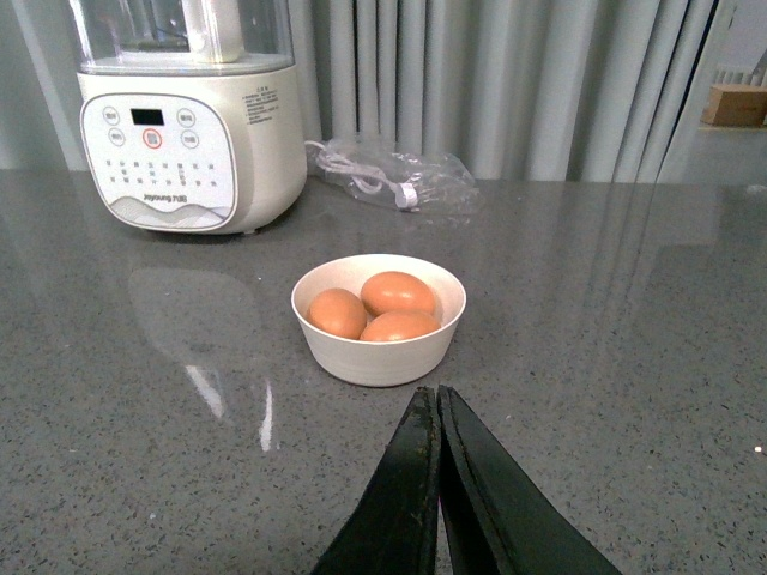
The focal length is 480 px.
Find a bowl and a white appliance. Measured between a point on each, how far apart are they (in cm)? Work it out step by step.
Bowl: pixel (374, 364), depth: about 29.3 cm
White appliance: pixel (189, 116), depth: about 42.8 cm
Gap across the image: about 26.5 cm
Depth gap = 42.8 - 29.3 = 13.5 cm
Total distance = sqrt(gap across the image^2 + depth gap^2) = sqrt(26.5^2 + 13.5^2) = 29.7 cm
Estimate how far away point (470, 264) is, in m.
0.47
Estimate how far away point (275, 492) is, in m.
0.24
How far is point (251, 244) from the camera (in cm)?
51.0
